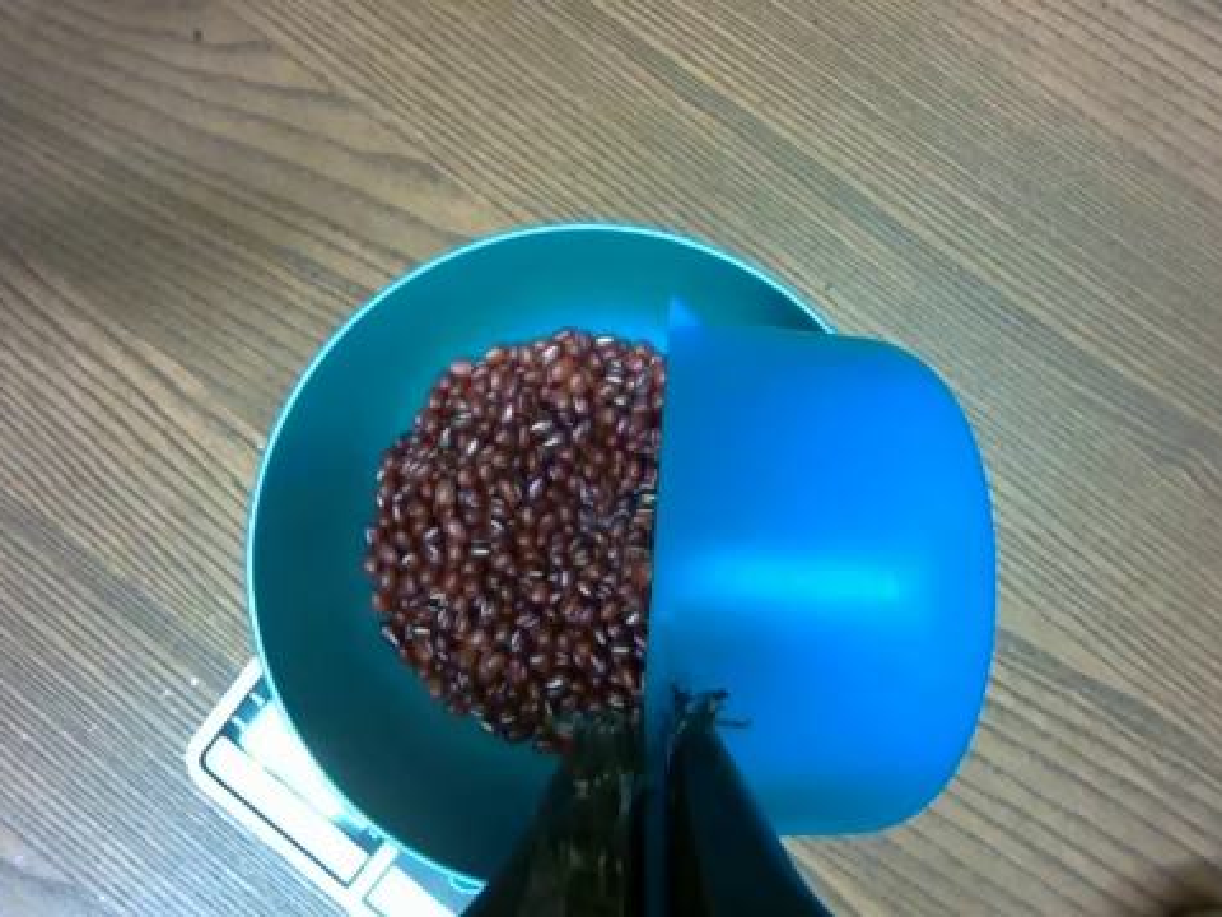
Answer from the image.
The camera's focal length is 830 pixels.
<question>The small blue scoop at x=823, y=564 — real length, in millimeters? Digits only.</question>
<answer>70</answer>
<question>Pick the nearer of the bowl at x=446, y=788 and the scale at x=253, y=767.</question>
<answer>bowl</answer>
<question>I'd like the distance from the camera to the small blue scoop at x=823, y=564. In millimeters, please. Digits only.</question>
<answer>101</answer>
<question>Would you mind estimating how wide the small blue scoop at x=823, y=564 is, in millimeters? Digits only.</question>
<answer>44</answer>
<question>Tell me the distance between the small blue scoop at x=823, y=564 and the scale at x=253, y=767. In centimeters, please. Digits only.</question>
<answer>25.8</answer>
